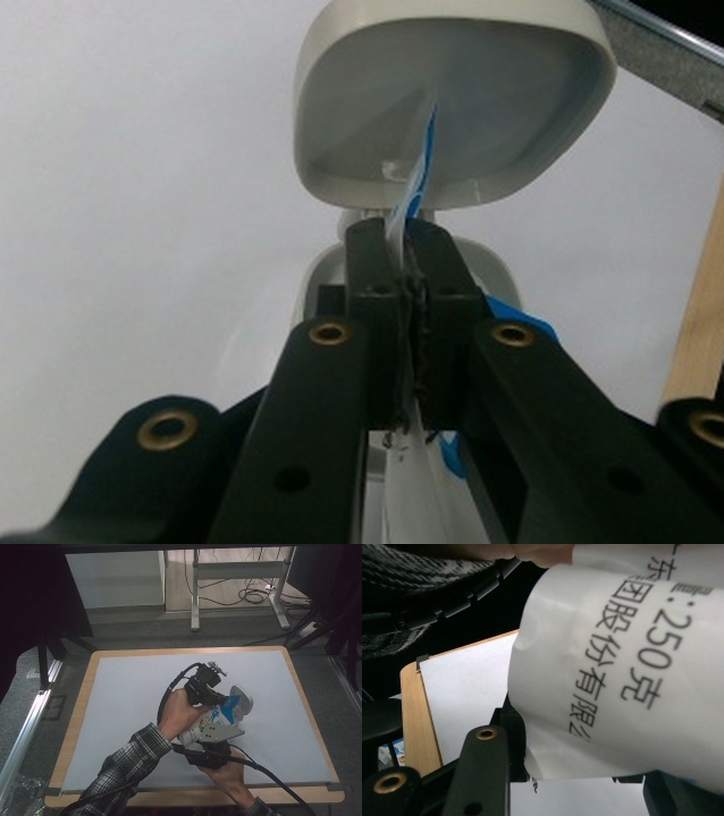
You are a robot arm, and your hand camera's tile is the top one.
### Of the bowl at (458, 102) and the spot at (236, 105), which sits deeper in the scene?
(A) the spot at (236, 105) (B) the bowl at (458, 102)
A

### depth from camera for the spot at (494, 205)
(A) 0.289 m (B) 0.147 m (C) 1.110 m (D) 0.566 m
A

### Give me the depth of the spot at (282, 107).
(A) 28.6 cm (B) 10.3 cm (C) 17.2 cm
A

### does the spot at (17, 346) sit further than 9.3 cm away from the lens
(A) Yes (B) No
A

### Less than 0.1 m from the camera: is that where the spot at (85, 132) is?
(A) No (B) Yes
A

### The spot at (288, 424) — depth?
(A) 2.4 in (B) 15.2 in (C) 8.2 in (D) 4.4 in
A

